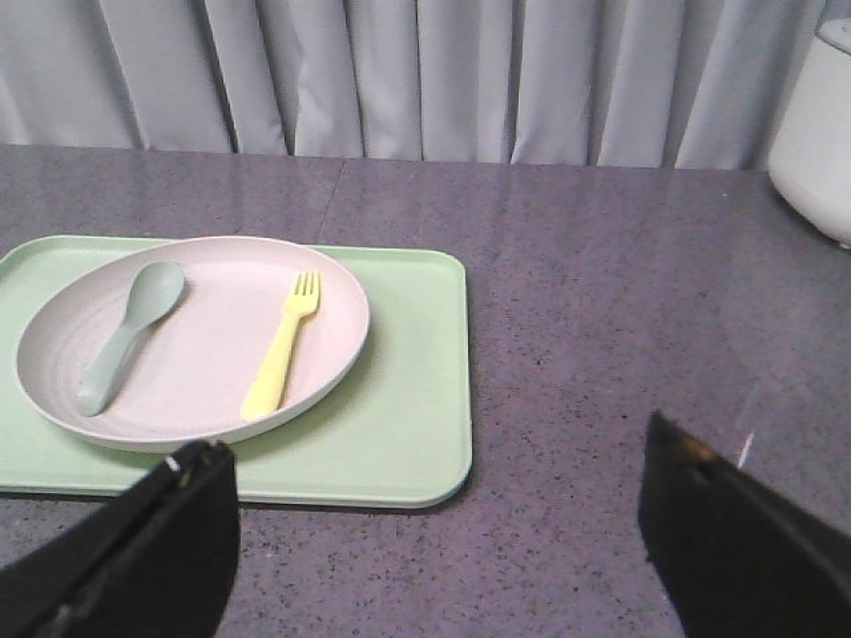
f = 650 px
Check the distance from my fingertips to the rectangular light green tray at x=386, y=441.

approx. 11.1 inches

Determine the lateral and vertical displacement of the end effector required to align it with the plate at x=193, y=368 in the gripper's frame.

left: 6.3 inches, down: 5.0 inches

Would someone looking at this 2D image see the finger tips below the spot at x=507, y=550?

nope

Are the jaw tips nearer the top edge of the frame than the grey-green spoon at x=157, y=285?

nope

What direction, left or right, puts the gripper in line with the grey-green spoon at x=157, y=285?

left

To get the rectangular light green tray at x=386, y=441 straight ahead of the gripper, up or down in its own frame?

down

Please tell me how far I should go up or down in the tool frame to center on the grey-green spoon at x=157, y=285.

down: 3.7 inches

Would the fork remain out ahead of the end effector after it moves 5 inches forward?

yep

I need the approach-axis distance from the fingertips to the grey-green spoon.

approx. 15.0 inches

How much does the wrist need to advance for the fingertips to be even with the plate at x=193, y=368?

approx. 11.8 inches

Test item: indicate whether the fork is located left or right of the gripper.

left

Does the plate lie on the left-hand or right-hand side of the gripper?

left

